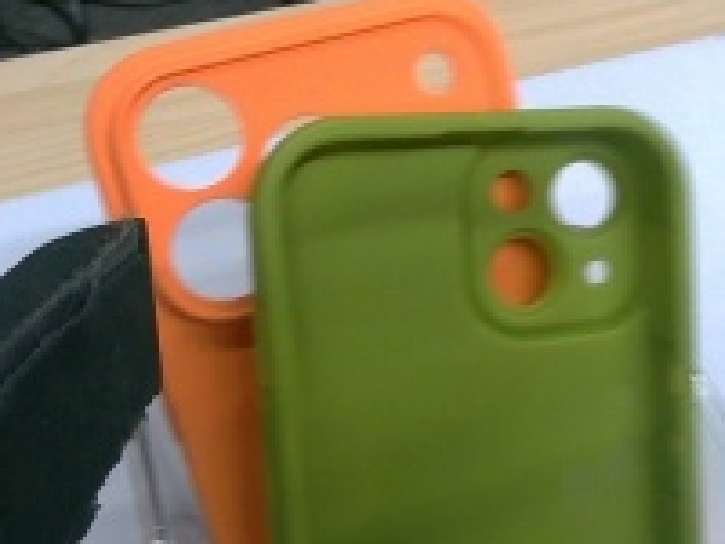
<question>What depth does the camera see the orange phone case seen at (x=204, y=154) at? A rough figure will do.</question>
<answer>about 0.28 metres</answer>
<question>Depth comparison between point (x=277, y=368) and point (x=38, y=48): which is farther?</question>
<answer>point (x=38, y=48)</answer>
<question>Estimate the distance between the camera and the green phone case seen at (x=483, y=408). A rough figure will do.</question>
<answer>about 0.14 metres</answer>
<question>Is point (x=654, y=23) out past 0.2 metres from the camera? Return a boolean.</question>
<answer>true</answer>
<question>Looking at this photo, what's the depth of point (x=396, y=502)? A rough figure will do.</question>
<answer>about 0.14 metres</answer>
